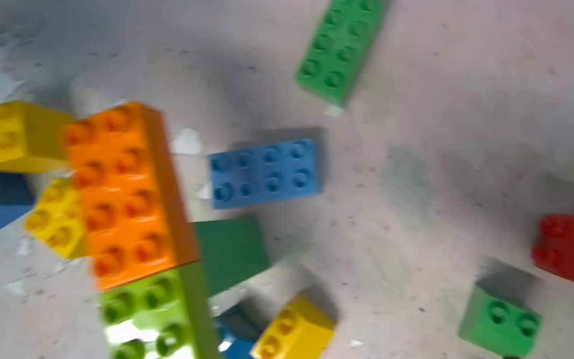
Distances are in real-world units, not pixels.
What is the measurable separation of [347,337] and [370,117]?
13.0cm

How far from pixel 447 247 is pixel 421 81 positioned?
10.1 centimetres

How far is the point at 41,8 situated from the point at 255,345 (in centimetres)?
27.2

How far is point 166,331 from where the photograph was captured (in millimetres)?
147

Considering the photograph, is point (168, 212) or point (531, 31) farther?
point (531, 31)

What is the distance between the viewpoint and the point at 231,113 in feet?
0.853

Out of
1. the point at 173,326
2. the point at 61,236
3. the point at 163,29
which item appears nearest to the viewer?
the point at 173,326

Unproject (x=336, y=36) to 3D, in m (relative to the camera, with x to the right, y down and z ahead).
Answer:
(0.032, -0.082, 0.221)

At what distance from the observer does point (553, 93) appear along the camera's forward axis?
0.658ft

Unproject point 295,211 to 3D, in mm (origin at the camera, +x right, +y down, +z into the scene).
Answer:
(8, 20, 242)

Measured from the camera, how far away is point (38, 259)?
0.289 metres

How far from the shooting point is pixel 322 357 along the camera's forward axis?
230 millimetres

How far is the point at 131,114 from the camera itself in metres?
0.159

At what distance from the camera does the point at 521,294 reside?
199mm

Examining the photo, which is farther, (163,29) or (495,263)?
(163,29)

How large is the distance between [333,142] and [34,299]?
222 millimetres

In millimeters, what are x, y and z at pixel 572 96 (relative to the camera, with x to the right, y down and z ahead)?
(180, -49, 197)

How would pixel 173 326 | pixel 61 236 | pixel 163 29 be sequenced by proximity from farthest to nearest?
1. pixel 163 29
2. pixel 61 236
3. pixel 173 326

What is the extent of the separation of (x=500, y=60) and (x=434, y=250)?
0.123m

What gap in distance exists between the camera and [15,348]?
0.946 feet

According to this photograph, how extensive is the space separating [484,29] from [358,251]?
0.159 meters

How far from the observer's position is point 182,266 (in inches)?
5.98

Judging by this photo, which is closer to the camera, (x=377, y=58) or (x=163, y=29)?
(x=377, y=58)
